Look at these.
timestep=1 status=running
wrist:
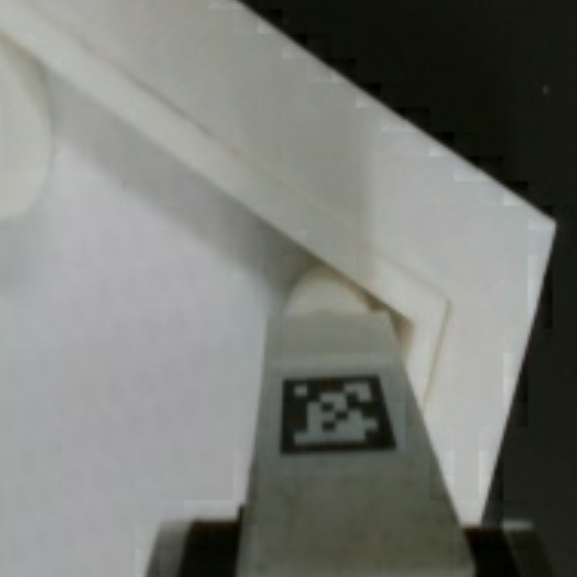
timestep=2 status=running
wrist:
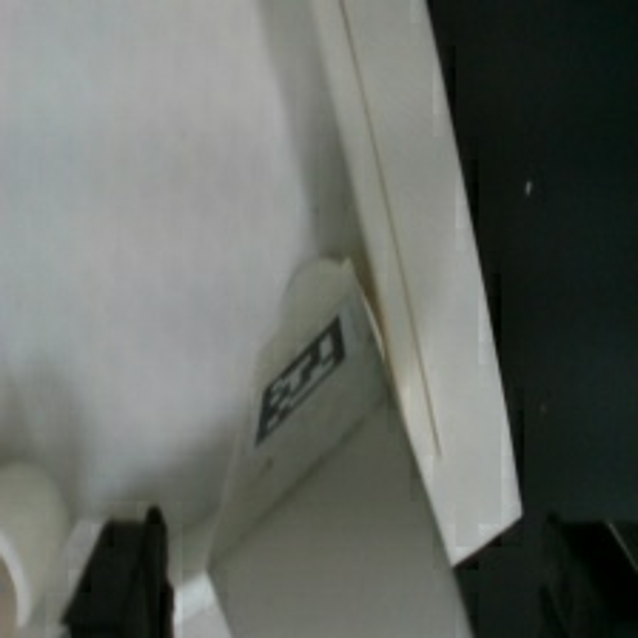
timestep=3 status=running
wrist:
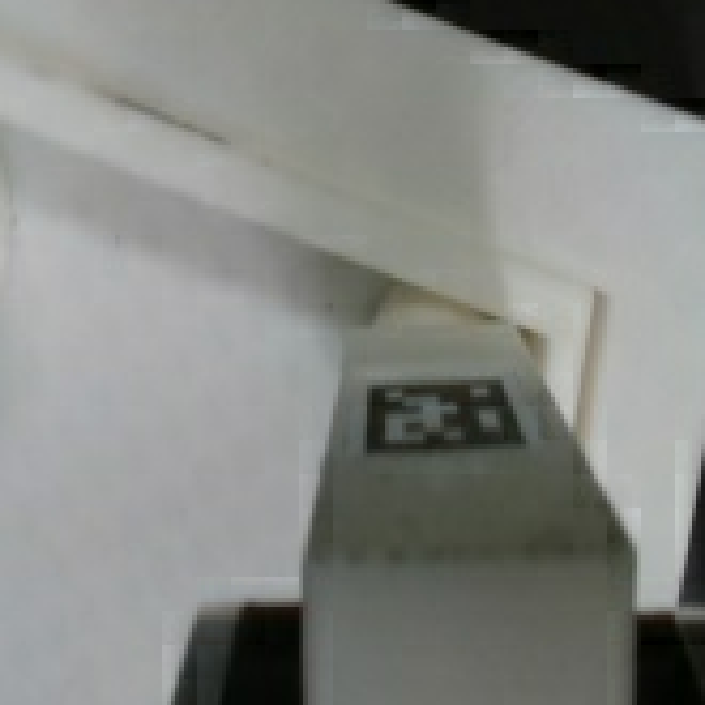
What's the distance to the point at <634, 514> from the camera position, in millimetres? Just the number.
119
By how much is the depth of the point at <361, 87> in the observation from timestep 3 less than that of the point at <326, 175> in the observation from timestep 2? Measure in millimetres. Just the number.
31
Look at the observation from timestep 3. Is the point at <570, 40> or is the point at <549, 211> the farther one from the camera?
point at <570, 40>
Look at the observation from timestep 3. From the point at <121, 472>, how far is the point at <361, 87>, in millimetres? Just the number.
81
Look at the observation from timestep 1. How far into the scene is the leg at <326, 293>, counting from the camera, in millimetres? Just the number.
136
